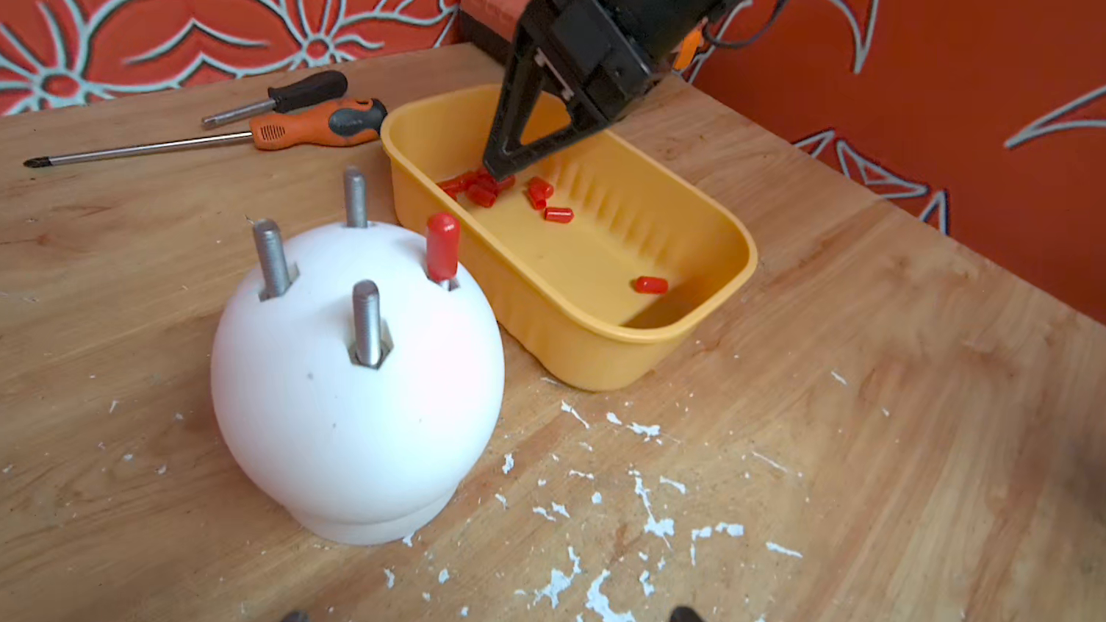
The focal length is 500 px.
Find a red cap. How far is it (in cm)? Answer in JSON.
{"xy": [442, 243], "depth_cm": 16.9}
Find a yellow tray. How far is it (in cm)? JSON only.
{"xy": [593, 326], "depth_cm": 25.0}
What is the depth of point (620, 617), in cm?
22.7
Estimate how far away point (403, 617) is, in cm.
21.3
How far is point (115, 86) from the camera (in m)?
0.44
